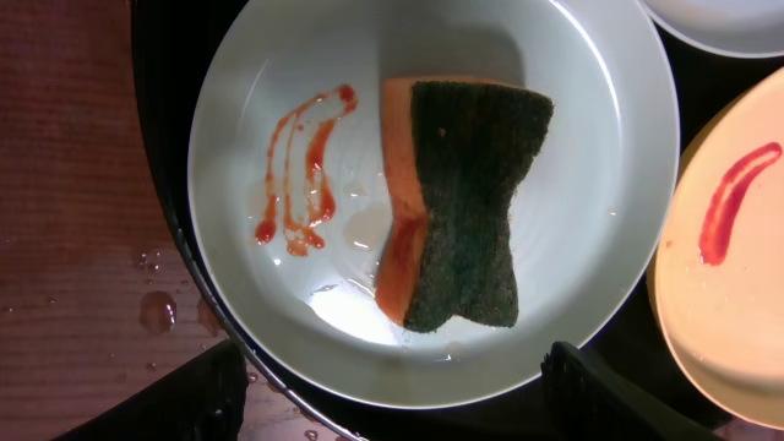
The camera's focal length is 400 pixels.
<question>tool tip to the orange-and-green sponge at (459, 202), in tool frame
[A] 2.3 centimeters to the left; 1.8 centimeters up; 5.3 centimeters forward [B] 2.3 centimeters to the right; 1.8 centimeters up; 5.3 centimeters forward</question>
<answer>B</answer>
